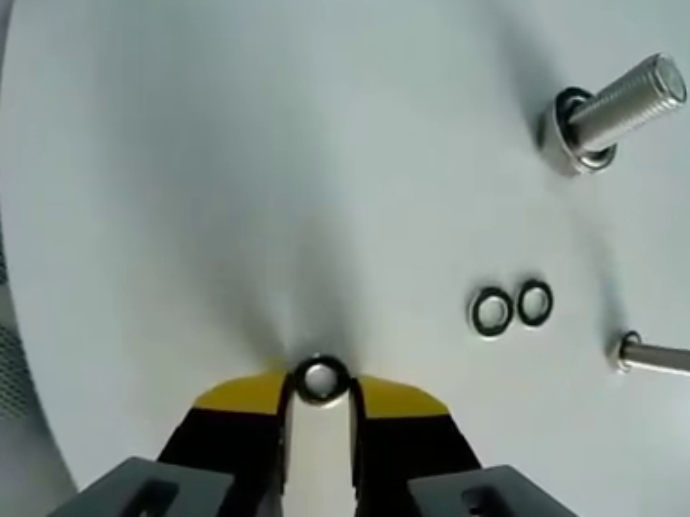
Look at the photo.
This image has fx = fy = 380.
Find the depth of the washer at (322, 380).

12.5 centimeters

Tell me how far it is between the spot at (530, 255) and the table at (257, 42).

13.5 centimeters

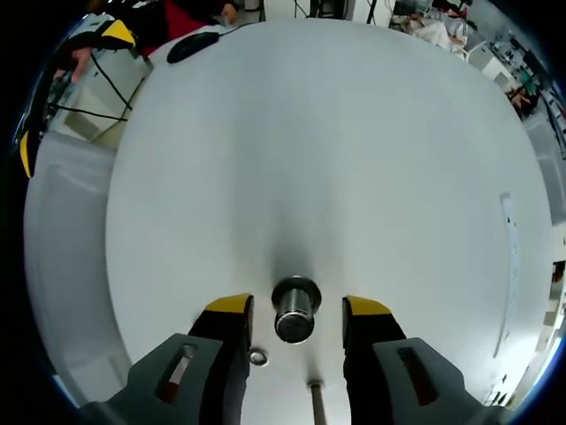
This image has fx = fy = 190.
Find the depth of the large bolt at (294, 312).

7.7 centimeters

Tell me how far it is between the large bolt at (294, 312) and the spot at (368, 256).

9.1 centimeters

